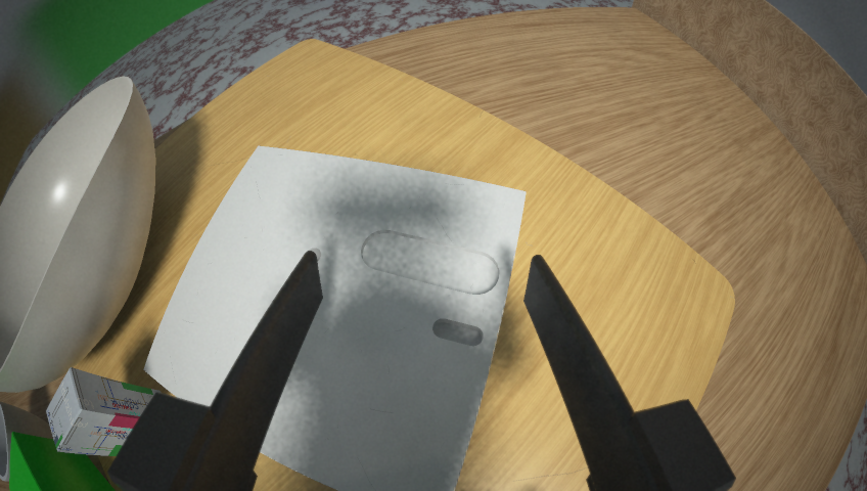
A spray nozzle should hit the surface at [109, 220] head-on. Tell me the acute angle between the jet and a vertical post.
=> about 78 degrees
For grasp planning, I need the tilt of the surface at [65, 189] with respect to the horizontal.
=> about 53 degrees
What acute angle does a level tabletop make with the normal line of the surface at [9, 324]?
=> about 29 degrees
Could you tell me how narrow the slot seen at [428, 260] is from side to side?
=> about 2 centimetres
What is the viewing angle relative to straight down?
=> about 28 degrees
